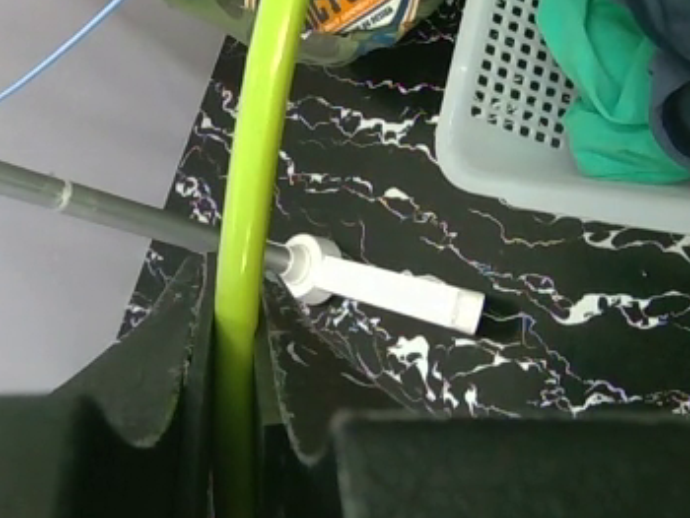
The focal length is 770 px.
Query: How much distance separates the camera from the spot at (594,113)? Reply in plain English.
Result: The distance between the camera and the spot at (594,113) comes out to 47.1 centimetres.
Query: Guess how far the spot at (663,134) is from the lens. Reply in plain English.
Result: The camera depth at the spot at (663,134) is 41.9 centimetres.
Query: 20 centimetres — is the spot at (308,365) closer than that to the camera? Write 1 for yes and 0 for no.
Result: 1
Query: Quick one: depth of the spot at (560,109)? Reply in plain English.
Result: The spot at (560,109) appears at a camera distance of 53.0 centimetres.
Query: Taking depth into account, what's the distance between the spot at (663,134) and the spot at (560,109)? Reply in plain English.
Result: A string stretched from the spot at (663,134) to the spot at (560,109) would measure 11.9 centimetres.
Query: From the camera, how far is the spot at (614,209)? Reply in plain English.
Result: The distance between the camera and the spot at (614,209) comes out to 40.6 centimetres.
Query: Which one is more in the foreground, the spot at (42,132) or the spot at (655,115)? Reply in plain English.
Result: Checking the spot at (42,132) against the spot at (655,115), the one with less depth is the spot at (655,115).
